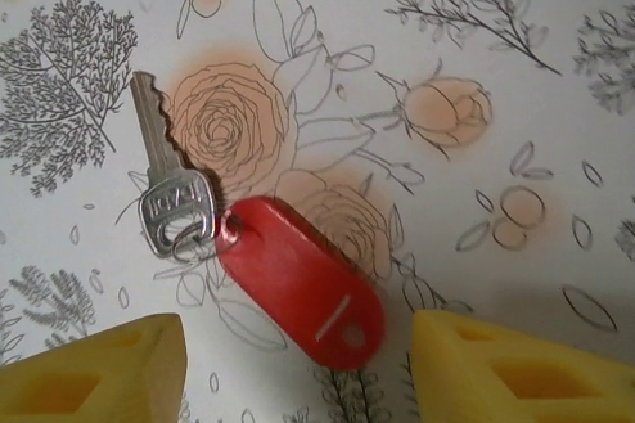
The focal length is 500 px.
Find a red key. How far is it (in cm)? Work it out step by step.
Position in the image: (271, 252)
Endpoints: (230, 209), (374, 353)
Size in the image = sqrt((374 - 230)^2 + (353 - 209)^2) = 204 px
Physical size: about 4.8 cm
Depth = focal length * physical size / size in the image = 500 * 4.8 / 204 = 11.8 cm
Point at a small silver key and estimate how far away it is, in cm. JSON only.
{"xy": [178, 194], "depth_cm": 13.2}
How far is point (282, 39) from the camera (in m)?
0.130
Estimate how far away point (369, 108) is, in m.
0.119
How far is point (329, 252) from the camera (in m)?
0.117
